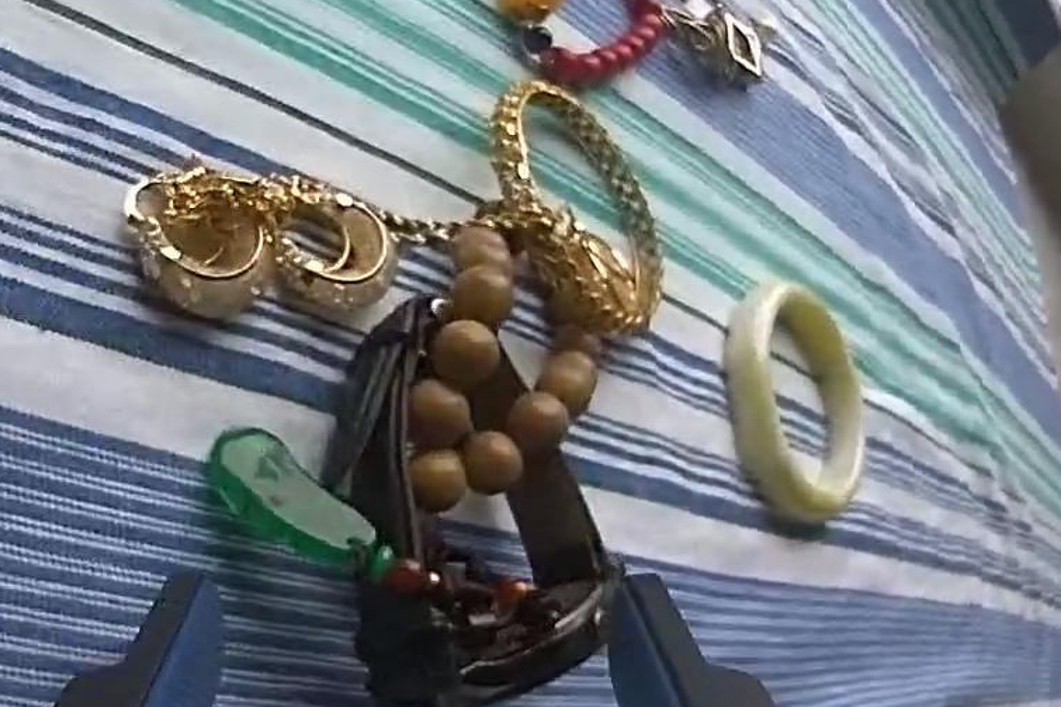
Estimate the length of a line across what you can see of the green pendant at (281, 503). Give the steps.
Physical size ~ 3.1 cm
Endpoints: (215, 441), (353, 570)
Size in pixels = sqrt((353 - 215)**2 + (570 - 441)**2) = 189 px
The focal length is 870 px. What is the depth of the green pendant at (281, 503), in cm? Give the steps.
Distance = focal length * physical size / size in pixels = 870 * 3.1 / 189 = 14.3 cm
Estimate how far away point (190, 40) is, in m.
0.159
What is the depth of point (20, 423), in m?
0.125
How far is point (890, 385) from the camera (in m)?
0.331
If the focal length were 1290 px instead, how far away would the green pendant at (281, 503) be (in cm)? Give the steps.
Distance = focal length * physical size / size in pixels = 1290 * 3.1 / 189 = 21.2 cm
